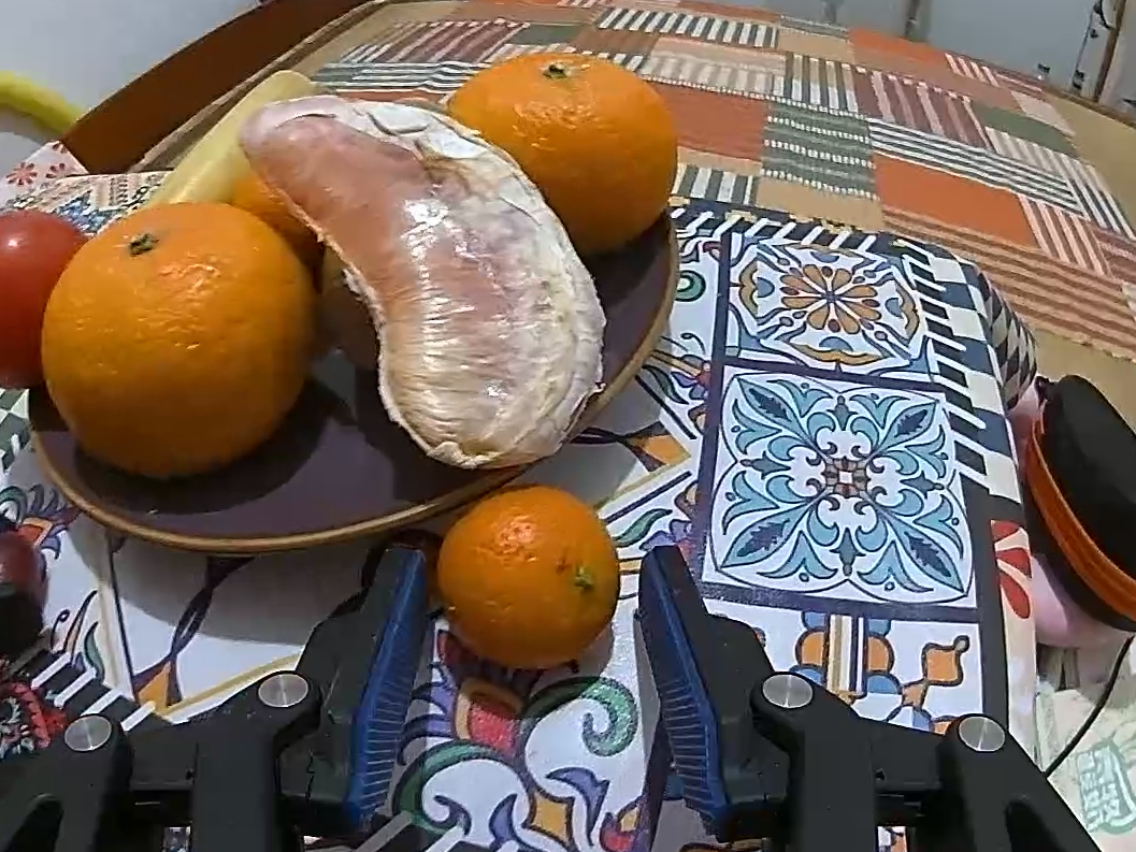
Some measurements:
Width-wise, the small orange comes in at 0.03 m.
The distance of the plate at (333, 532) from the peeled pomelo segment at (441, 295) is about 0.05 m.
